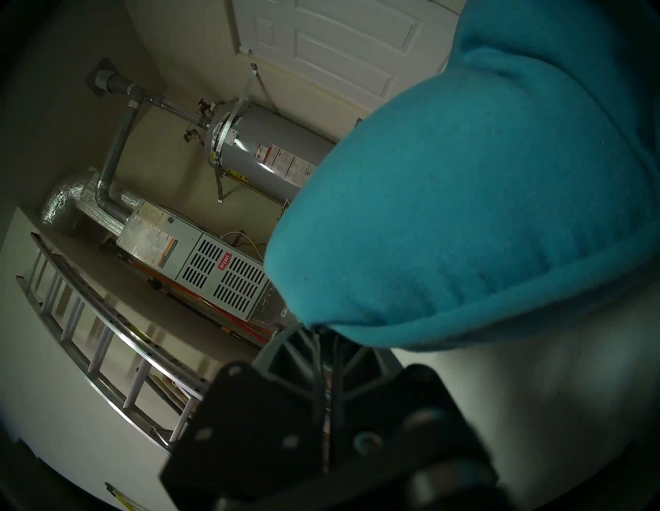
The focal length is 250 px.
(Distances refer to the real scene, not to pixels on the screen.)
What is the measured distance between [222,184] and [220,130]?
1.917 ft

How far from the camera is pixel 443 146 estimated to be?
61mm

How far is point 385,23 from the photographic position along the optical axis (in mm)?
994

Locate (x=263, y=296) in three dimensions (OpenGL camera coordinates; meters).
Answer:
(-0.400, -0.261, -1.515)

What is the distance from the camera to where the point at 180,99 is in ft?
7.559

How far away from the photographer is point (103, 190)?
1.498 meters

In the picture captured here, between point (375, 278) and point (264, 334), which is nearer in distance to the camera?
point (375, 278)

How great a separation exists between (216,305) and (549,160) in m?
1.629

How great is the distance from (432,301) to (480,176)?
34mm

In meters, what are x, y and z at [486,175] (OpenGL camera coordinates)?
(0.038, 0.019, -0.056)

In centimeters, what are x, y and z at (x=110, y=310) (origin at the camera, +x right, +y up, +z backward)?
(-120.1, -31.4, -120.5)

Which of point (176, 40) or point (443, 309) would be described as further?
point (176, 40)

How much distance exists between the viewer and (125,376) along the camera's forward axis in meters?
1.277

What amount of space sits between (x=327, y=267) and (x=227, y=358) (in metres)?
1.648

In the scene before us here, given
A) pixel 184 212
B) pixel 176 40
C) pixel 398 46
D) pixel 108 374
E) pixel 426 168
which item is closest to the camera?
pixel 426 168

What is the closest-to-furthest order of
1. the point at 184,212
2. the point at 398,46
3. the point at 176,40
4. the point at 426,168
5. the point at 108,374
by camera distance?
the point at 426,168 → the point at 398,46 → the point at 108,374 → the point at 176,40 → the point at 184,212

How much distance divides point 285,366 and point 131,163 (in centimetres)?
298.0

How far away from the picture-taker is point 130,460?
45.87 inches

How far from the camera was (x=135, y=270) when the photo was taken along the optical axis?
2.048 meters

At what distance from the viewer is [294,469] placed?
47mm

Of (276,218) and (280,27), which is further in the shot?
(276,218)

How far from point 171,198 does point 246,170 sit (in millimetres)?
922

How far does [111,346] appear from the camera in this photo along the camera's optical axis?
1248 millimetres
